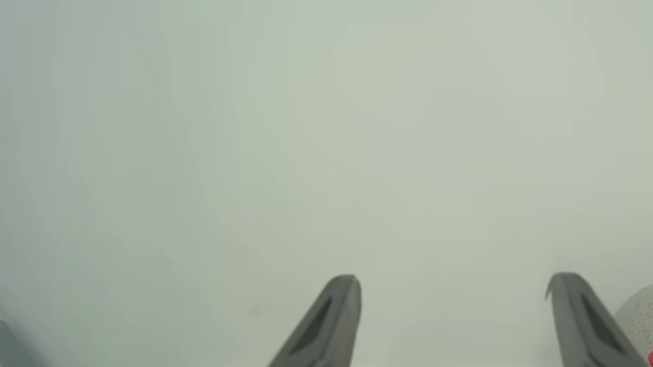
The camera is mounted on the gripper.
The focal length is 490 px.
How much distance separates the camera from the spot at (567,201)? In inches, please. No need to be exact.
Around 20 in.
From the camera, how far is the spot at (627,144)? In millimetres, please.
474 mm from the camera.
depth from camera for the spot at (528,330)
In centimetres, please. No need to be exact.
That's 59 cm.
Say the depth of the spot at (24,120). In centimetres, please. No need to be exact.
Approximately 67 cm.
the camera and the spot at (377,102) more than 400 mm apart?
Yes
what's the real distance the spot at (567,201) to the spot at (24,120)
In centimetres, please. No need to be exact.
Looks like 65 cm.
